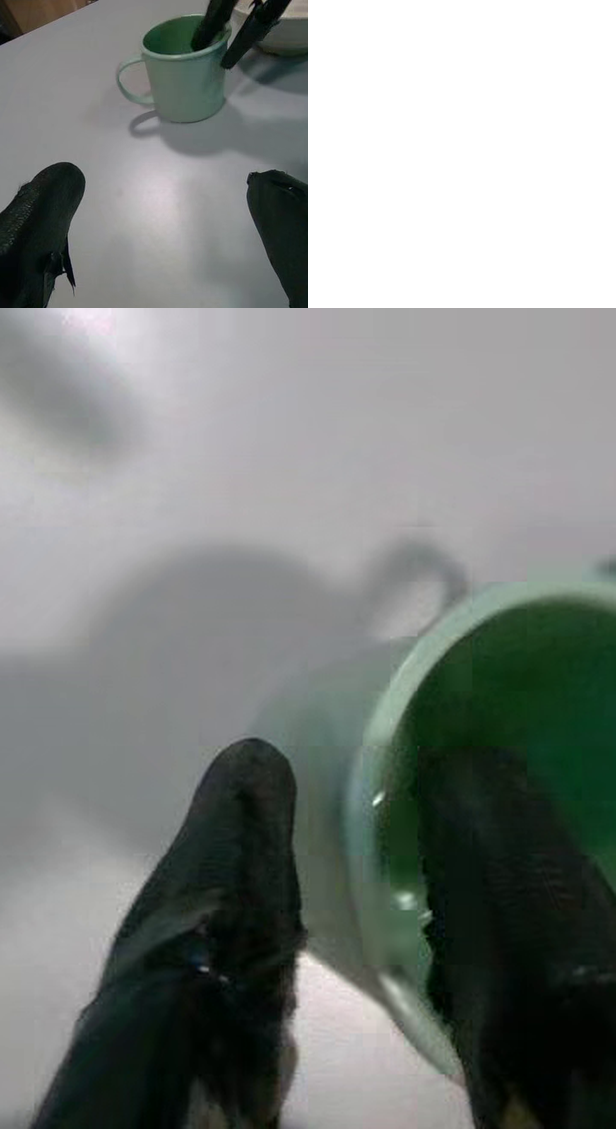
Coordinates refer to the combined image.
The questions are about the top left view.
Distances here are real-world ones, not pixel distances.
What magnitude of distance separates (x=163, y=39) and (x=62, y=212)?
0.787 feet

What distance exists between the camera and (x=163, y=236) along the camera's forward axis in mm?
222

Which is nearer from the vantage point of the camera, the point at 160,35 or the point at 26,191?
the point at 26,191

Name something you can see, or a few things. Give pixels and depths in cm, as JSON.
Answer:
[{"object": "mug", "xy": [185, 71], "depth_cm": 23.1}]

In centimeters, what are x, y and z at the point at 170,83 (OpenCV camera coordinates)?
(1.5, -6.6, 24.4)

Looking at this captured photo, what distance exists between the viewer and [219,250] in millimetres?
210

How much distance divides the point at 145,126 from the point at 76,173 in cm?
20.6

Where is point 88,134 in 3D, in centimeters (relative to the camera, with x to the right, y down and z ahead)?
(-7.7, -2.3, 30.5)

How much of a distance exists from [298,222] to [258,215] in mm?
23

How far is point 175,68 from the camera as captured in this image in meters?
0.230

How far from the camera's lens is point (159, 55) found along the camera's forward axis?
0.226 meters

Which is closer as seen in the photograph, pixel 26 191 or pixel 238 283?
pixel 26 191

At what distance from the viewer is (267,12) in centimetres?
19.3

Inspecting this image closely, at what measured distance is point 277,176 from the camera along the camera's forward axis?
0.087 metres

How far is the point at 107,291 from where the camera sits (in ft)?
0.660

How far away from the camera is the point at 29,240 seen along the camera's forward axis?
0.061 metres

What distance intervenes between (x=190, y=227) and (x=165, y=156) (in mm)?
78

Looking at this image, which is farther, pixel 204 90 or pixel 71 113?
pixel 71 113
